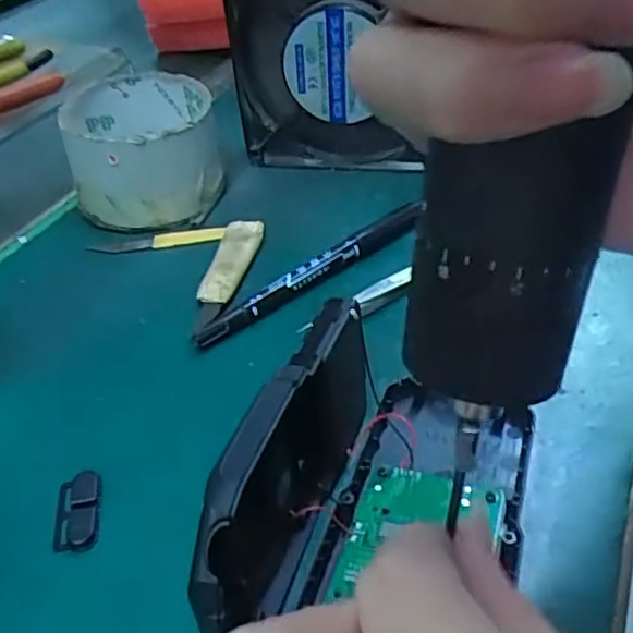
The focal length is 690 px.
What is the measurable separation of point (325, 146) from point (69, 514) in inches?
10.23

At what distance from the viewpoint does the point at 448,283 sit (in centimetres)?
12.8

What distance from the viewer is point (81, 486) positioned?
0.24 metres

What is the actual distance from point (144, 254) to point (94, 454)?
129 millimetres

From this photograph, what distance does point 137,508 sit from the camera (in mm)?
237

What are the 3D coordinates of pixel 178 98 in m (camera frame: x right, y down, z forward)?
(-0.079, -0.124, 0.393)

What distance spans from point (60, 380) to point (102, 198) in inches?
4.38

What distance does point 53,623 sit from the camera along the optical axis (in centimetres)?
21.3

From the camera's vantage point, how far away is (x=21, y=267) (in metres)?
0.35

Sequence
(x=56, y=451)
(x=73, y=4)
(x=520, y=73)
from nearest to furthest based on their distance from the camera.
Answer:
(x=520, y=73) → (x=56, y=451) → (x=73, y=4)

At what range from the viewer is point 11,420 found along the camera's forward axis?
0.899 feet

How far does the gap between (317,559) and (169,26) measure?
50.5cm

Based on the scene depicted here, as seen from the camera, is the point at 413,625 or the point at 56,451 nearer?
the point at 413,625

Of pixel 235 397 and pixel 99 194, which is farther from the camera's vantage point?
pixel 99 194

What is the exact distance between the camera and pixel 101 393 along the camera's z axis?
0.28 m

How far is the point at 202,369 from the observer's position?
0.940 feet

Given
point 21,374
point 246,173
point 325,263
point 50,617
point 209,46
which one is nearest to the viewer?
point 50,617

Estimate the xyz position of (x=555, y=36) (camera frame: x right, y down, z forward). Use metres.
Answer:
(0.035, -0.041, 0.100)

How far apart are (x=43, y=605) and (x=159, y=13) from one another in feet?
1.63

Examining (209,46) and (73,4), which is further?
(73,4)

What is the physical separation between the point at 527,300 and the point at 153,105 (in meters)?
0.33

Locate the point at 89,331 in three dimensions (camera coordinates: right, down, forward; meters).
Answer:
(-0.103, 0.007, 0.313)

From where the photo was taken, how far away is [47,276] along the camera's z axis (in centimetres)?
34.8
